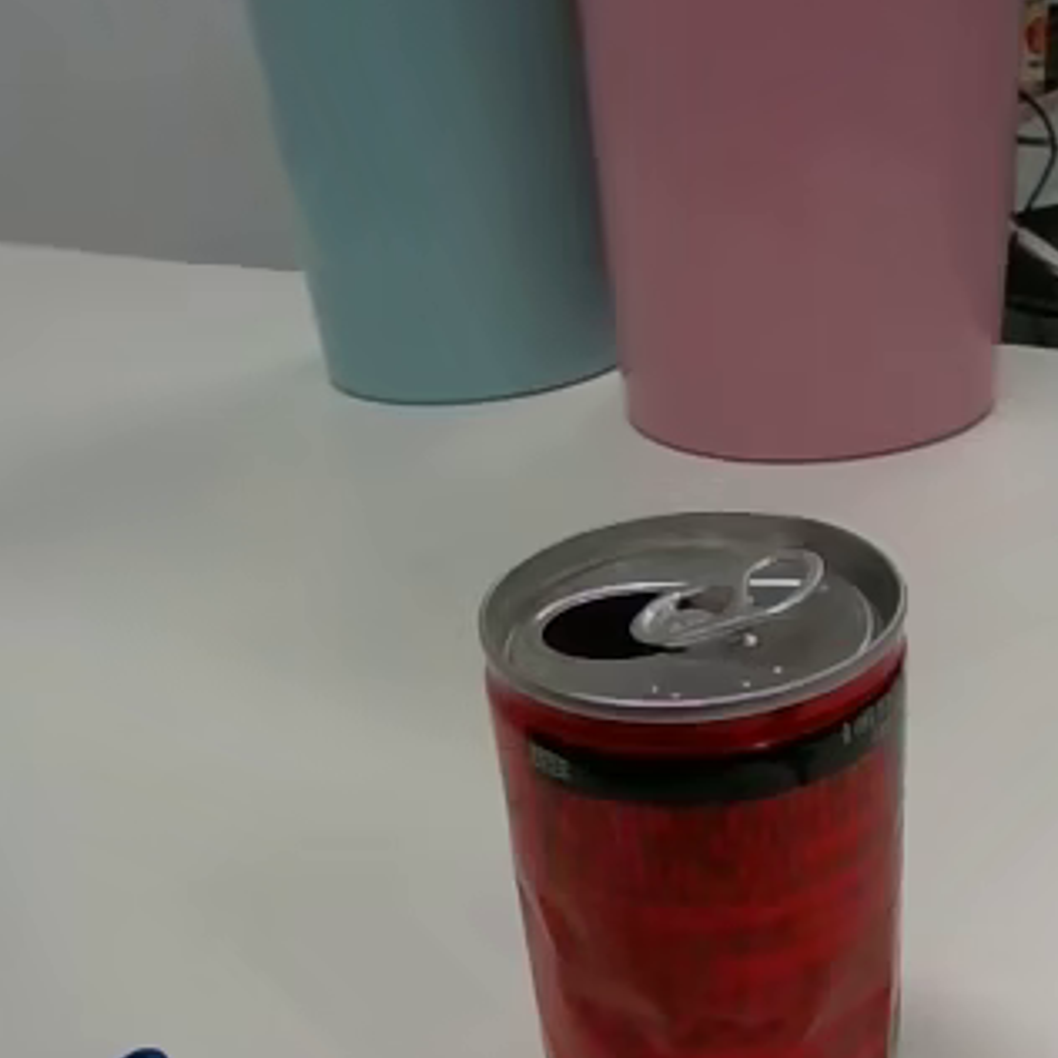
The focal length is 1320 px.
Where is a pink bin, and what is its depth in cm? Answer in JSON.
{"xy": [801, 11], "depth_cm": 39.7}
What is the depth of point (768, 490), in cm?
45.8
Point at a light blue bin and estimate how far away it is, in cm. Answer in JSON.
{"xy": [410, 5], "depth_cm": 48.4}
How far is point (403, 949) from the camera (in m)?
0.267
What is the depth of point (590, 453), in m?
0.501
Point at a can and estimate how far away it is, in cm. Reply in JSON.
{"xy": [704, 778], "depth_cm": 14.5}
